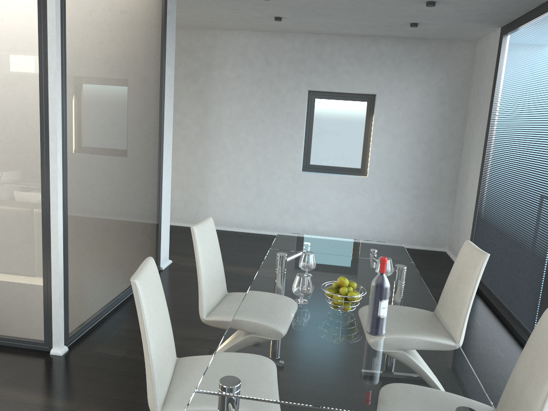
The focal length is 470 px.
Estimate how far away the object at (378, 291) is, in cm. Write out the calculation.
Edge pixels: (384, 256), (374, 335)
Physical size ≈ 32.9 cm
Size in the image = √((384 - 374)² + (335 - 256)²) = 80 px
Depth = focal length · physical size / size in the image = 470 · 32.9 / 80 = 193.3 cm
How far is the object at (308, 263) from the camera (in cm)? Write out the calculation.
Edge pixels: (307, 251), (307, 273)
Physical size ≈ 12.4 cm
Size in the image = 273 - 251 = 22 px
Depth = focal length · physical size / size in the image = 470 · 12.4 / 22 = 264.9 cm
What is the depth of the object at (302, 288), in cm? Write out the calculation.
Edge pixels: (302, 272), (302, 304)
Physical size ≈ 15.0 cm
Size in the image = 304 - 272 = 32 px
Depth = focal length · physical size / size in the image = 470 · 15.0 / 32 = 220.3 cm
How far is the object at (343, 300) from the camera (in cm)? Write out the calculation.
Edge pixels: (321, 286), (365, 294)
Physical size ≈ 20.6 cm
Size in the image = √((365 - 321)² + (294 - 286)²) = 45 px
Depth = focal length · physical size / size in the image = 470 · 20.6 / 45 = 215.2 cm
